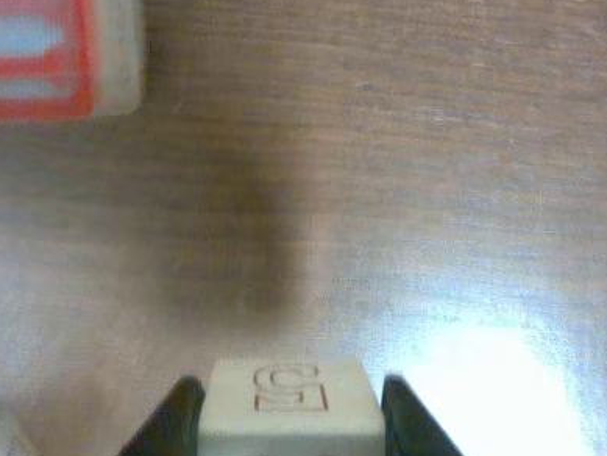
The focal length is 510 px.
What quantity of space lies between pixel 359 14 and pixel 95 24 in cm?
5.7

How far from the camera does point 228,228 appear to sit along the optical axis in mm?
120

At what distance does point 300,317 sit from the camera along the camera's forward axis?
12.6 centimetres

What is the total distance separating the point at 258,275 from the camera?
0.402ft

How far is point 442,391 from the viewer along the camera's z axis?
5.21 inches

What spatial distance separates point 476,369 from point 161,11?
0.376ft

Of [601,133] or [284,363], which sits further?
[601,133]

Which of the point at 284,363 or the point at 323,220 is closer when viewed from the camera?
the point at 284,363

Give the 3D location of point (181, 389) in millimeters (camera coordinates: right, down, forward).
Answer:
(-21, 27, 86)

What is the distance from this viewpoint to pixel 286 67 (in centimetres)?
11.3

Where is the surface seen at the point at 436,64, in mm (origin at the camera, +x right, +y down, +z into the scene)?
(30, -37, 115)

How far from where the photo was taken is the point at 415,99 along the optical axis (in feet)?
0.381

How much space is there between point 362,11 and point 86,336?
0.101 m

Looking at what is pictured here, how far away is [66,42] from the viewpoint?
7.9 centimetres

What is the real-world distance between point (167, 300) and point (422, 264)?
63 mm

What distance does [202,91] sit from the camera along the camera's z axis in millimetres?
113

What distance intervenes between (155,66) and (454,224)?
0.258ft

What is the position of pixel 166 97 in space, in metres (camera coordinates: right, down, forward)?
(-0.031, -0.029, 0.112)

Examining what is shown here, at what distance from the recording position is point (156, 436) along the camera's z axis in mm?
69

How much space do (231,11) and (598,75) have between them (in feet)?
0.280
